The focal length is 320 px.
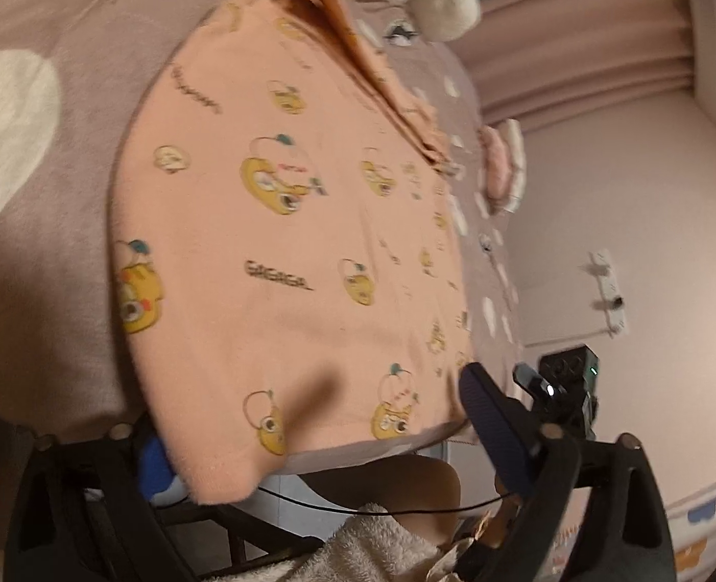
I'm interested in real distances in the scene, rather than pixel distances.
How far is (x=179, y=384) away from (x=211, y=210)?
0.187ft

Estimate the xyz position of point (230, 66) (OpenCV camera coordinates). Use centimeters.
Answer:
(-5.9, -10.6, 11.1)

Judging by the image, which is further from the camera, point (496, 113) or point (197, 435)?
point (496, 113)

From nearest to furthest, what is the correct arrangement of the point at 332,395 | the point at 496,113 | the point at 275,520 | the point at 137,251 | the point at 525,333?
the point at 137,251, the point at 332,395, the point at 275,520, the point at 525,333, the point at 496,113

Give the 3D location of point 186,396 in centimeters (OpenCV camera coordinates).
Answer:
(-4.6, 2.9, 7.2)

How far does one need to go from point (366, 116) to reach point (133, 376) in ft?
0.815

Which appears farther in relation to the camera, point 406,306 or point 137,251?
point 406,306

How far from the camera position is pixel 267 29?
14.2cm

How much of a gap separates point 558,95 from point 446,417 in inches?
72.94

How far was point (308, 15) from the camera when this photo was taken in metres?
0.188

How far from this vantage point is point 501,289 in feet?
2.148

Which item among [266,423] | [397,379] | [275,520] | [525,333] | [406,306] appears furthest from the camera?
[525,333]

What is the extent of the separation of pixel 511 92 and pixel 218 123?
69.79 inches

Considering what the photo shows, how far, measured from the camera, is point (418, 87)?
53.4 centimetres

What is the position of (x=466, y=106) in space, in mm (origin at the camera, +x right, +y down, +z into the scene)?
(294, -483, 690)

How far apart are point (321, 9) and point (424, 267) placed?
0.843ft

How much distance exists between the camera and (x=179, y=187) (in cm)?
8.4

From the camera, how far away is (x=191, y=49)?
0.294 feet

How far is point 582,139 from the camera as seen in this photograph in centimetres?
124.2

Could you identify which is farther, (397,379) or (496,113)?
(496,113)

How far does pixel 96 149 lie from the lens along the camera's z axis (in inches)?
2.39

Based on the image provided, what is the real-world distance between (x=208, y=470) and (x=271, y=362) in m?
0.044

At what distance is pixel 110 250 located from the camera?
6.6cm
